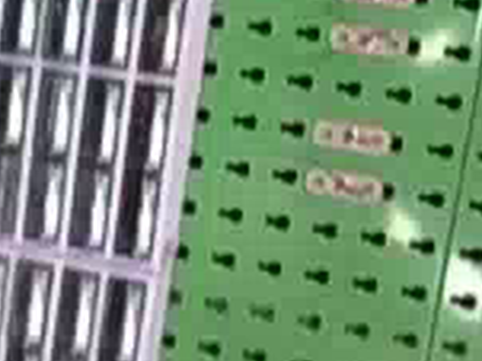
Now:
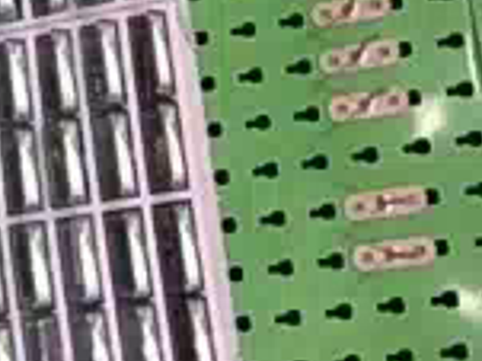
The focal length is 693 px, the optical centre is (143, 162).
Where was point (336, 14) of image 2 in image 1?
out of view
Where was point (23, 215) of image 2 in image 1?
[13, 56]
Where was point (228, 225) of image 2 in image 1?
[202, 115]
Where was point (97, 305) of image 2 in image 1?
[61, 158]
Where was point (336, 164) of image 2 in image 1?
[320, 88]
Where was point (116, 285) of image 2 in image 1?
[83, 146]
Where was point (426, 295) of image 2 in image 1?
[358, 229]
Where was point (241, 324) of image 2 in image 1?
[187, 207]
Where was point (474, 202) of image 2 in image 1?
[431, 160]
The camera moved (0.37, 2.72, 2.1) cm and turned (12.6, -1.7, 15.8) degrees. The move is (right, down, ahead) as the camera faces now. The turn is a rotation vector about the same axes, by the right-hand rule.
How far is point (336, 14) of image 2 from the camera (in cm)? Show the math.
Same point in image 1: out of view, so can't triangulate
Depth by eye ≈ 70.6 cm
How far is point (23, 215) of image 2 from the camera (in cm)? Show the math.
Same point in image 1: (13, 56)
Lens distortion: small
Without the rotation = (13, 56) rotated by (-12.6, 1.7, -15.8) degrees = (32, 244)
Disparity in y = 244 - 215 = 29 px
Pixels from centre = 244 - 162 = 82 px
Depth = (focal length × move down - pixels from centre × move ahead) / disparity = (693 × 2.72 - 82 × 2.1) / 29 = (1884.96 - 172.2) / 29 = 1712.76 / 29 = 59.1 cm
